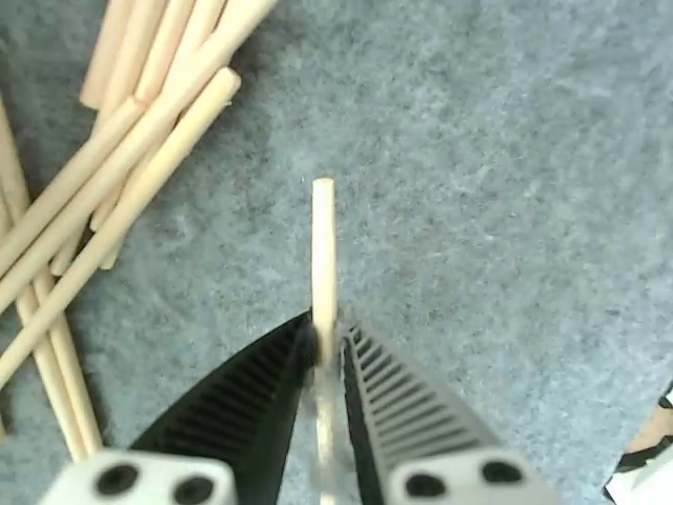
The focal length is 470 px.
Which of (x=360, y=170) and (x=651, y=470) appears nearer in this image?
(x=360, y=170)

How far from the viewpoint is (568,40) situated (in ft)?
0.39

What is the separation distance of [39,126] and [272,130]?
0.06m

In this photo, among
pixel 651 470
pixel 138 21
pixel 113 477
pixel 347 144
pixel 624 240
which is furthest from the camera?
pixel 651 470

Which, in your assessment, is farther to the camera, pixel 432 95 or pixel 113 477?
pixel 432 95

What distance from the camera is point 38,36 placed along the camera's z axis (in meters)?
0.11

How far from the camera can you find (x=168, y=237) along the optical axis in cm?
13.8

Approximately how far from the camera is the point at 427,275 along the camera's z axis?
0.496 feet

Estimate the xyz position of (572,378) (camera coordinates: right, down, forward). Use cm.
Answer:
(8.8, 4.7, 17.9)

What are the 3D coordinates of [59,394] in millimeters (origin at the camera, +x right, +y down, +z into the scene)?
(-92, 47, 158)

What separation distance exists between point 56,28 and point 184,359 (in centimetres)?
10.2

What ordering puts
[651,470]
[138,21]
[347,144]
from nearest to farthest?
[138,21], [347,144], [651,470]

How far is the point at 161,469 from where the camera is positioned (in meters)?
0.07

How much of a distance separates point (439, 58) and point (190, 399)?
3.86 inches

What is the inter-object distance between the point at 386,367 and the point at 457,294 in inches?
2.27

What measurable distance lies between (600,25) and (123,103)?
0.12 metres

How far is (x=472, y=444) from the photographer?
0.08 meters

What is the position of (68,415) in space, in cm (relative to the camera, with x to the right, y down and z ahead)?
(-9.2, 5.6, 16.3)

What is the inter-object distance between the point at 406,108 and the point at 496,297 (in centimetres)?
7.1

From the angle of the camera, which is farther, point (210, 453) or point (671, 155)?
point (671, 155)

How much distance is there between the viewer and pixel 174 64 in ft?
0.36

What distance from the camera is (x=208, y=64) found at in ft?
0.35

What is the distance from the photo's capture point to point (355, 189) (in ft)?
0.44
